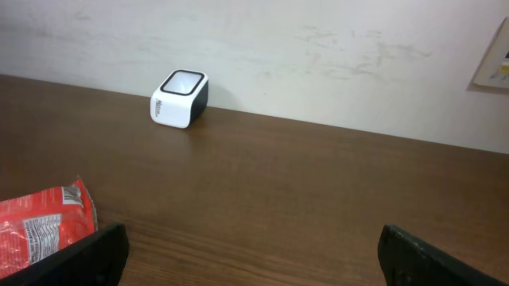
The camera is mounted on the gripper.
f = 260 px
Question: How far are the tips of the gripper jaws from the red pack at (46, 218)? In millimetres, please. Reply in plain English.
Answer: The red pack at (46, 218) lies roughly 253 mm from the fingertips.

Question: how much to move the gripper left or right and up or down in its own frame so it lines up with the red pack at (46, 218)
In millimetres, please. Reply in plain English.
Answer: In the gripper's frame, pointing the fingers straight at the red pack at (46, 218) calls for a shift of 200 mm to the left and 98 mm down.

